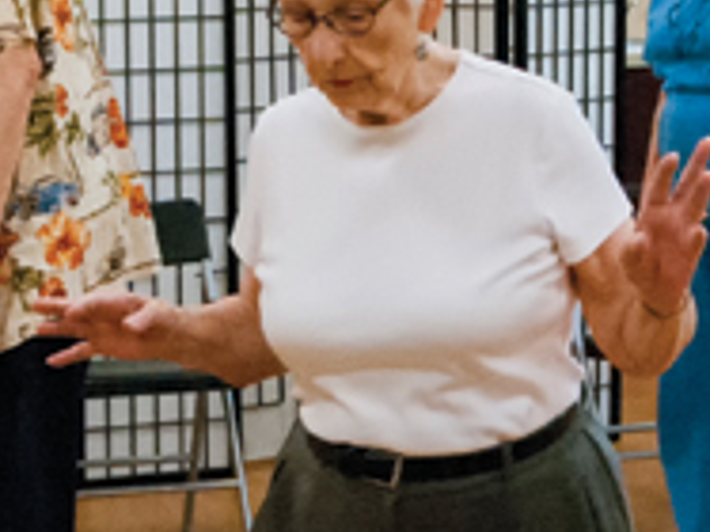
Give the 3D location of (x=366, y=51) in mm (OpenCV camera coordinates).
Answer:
(11, -207, 2274)

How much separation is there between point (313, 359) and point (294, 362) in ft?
0.14

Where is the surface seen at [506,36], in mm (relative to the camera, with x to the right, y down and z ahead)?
(404, -612, 6255)

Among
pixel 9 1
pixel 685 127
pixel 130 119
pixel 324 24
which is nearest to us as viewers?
pixel 324 24

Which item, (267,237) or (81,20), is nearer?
(267,237)

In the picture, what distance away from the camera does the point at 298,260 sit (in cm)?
237

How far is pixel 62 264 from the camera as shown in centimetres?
323

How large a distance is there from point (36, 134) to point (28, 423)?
39 cm

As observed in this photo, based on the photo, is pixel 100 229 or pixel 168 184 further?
pixel 168 184

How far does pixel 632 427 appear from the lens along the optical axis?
6.20m

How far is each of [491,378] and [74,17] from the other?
126 centimetres

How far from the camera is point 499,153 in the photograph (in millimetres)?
2310

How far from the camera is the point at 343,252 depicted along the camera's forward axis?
2.33 metres

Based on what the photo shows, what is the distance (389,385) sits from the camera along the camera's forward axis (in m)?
2.30

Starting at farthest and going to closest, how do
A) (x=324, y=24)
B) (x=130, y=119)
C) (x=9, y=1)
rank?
(x=130, y=119) → (x=9, y=1) → (x=324, y=24)

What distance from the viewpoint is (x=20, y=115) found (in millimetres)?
3147

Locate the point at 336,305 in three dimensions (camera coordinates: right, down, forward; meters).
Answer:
(-0.02, 0.04, 2.31)

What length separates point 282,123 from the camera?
8.05 ft

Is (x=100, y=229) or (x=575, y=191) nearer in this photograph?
(x=575, y=191)

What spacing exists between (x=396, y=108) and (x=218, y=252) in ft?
13.6

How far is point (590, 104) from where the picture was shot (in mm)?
6381

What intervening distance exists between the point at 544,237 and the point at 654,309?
0.43 feet

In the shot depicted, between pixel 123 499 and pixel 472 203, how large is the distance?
4.25 metres
